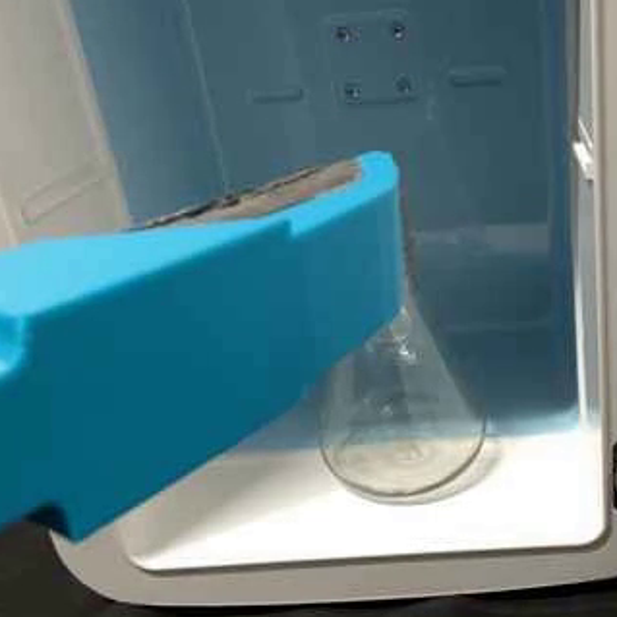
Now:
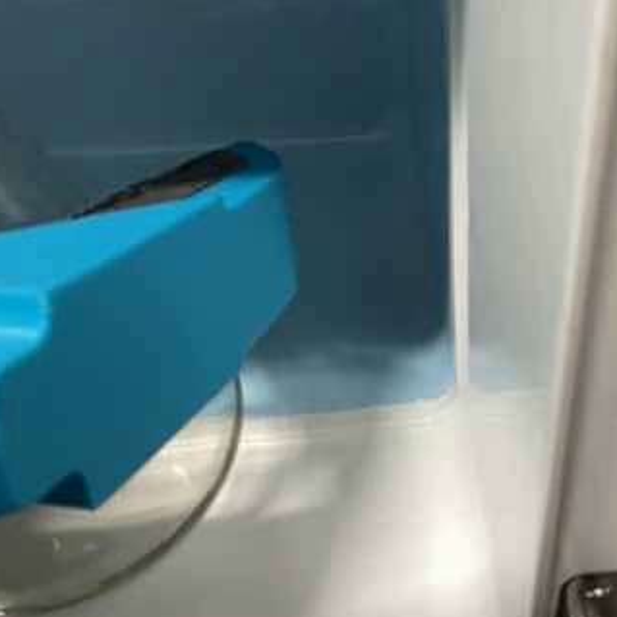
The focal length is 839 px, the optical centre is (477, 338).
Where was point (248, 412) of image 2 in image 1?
[487, 435]
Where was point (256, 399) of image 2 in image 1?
[487, 429]
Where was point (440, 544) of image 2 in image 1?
[574, 481]
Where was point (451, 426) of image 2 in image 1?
[582, 439]
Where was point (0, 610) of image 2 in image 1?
[383, 496]
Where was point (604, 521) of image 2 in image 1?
out of view
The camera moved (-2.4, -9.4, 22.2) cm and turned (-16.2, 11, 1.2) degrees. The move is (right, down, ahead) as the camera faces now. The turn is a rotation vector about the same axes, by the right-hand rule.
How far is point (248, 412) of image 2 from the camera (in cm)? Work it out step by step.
Same point in image 1: (487, 435)
Lens distortion: small
Without the rotation = (487, 435) rotated by (16.2, -11, -1.2) degrees = (322, 196)
Shift in y = 196 - 412 = -216 px
Pixels from centre = 196 - 338 = -142 px
Depth = (focal length · move down - pixels from centre · move ahead) / shift = (839 · (-9.4) - (-142) · 22.2) / (-216) = (-7886.6 - (-3152.4)) / (-216) = -4734.2 / (-216) = 21.9 cm
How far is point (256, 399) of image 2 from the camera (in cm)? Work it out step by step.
Same point in image 1: (487, 429)
Lens distortion: small
Without the rotation = (487, 429) rotated by (16.2, -11, -1.2) degrees = (322, 190)
Shift in y = 190 - 399 = -209 px
Pixels from centre = 190 - 338 = -148 px
Depth = (focal length · move down - pixels from centre · move ahead) / shift = (839 · (-9.4) - (-148) · 22.2) / (-209) = (-7886.6 - (-3285.6)) / (-209) = -4601 / (-209) = 22.0 cm
